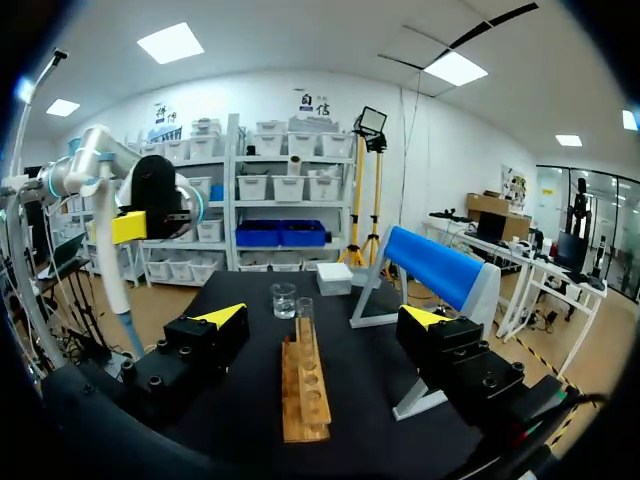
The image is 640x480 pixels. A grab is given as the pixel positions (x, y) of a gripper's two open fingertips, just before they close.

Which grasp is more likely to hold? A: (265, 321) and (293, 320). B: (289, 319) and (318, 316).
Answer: B

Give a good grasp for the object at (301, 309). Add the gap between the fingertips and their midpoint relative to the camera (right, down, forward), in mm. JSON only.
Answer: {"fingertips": [[289, 320], [318, 316]], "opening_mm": 40, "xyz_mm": [-27, 113, 265]}

